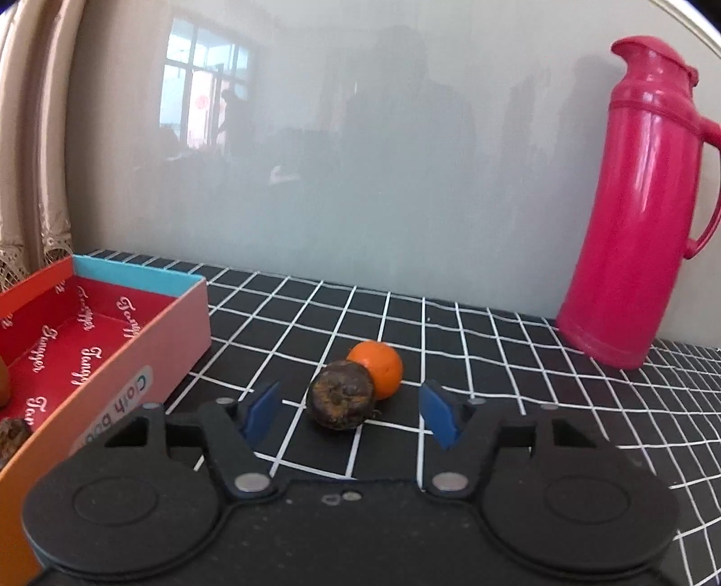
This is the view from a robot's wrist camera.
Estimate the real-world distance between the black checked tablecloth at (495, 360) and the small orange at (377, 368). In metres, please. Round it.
0.13 metres.
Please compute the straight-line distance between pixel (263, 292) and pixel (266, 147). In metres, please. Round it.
0.18 metres.
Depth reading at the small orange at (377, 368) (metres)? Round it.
0.20 metres.
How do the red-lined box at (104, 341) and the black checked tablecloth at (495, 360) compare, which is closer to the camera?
The red-lined box.
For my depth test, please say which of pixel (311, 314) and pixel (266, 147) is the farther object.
Pixel (266, 147).
